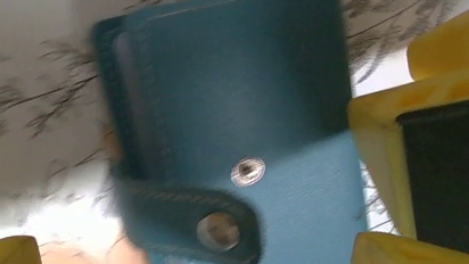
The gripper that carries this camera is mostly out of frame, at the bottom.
Input: To get the tool pointing straight at the card holder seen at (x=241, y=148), which way do I go and by how much?
Output: Right: 14 millimetres, up: 1 millimetre
Input: aligned with the metal stud within 40 millimetres? Return a boolean.
Output: True
Input: By how much should the gripper move forward to bring its tips level with the metal stud?
Output: 38 millimetres
